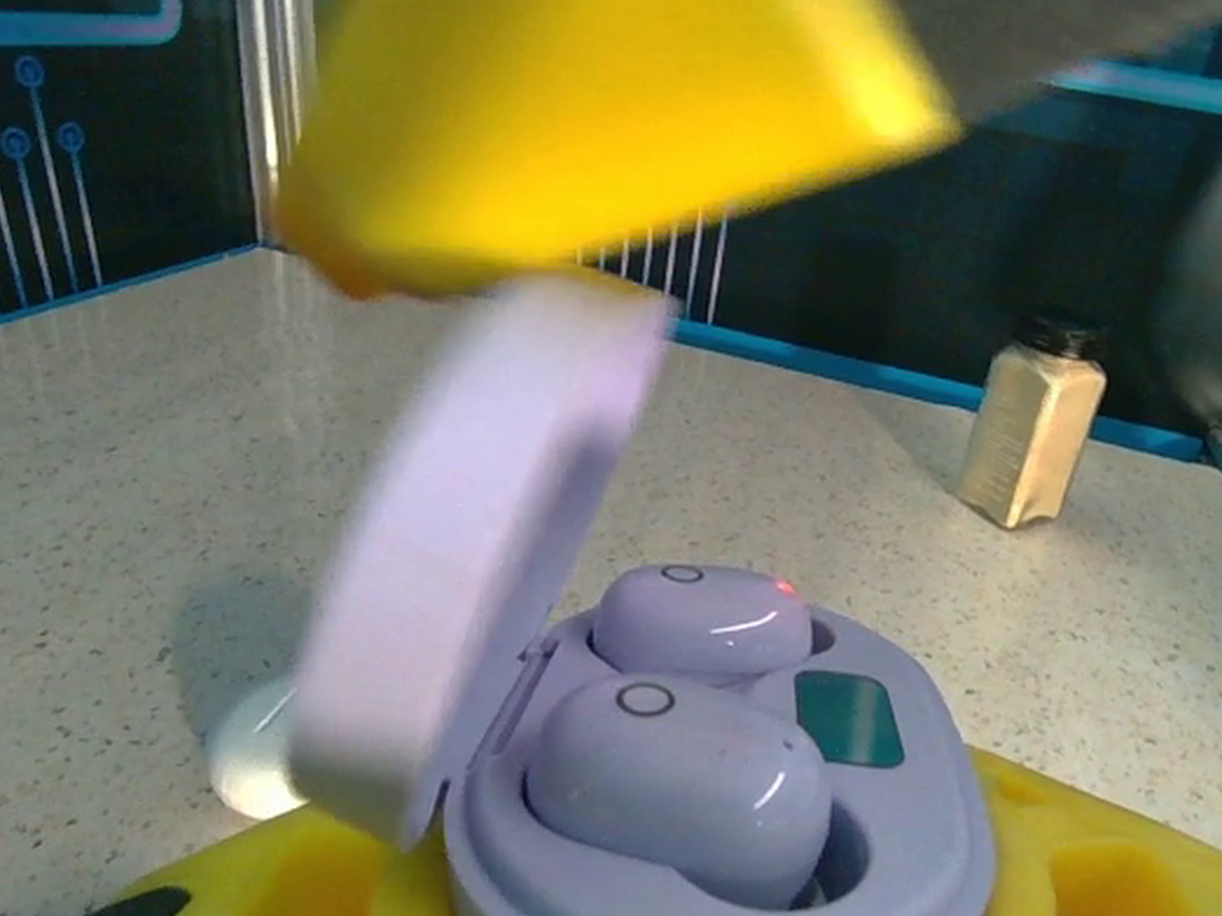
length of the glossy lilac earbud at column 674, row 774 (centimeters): 2
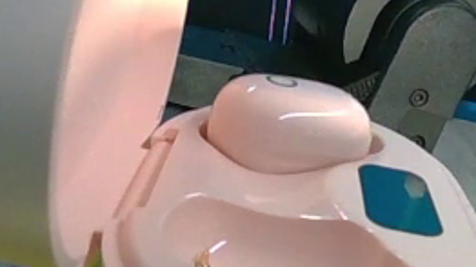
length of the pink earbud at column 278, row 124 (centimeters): 2
